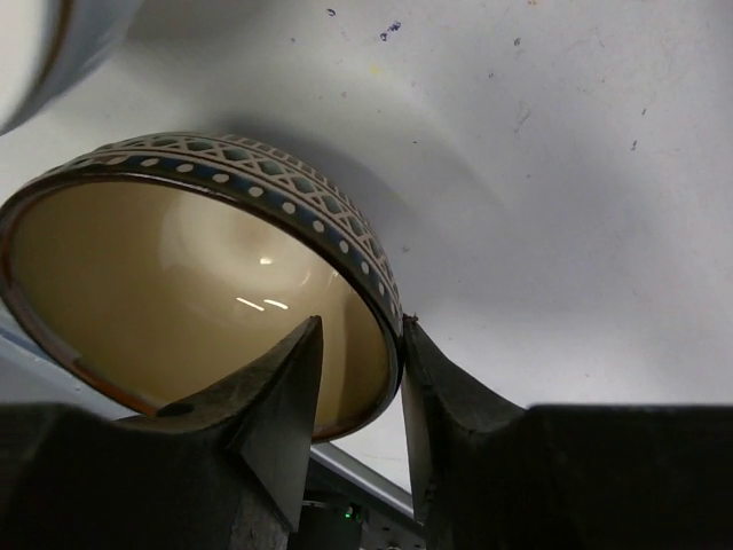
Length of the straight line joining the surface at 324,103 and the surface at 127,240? Just about 7.9 cm.
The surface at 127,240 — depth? Around 14.9 cm.
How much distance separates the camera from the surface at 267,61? I'd estimate 12.8 cm.
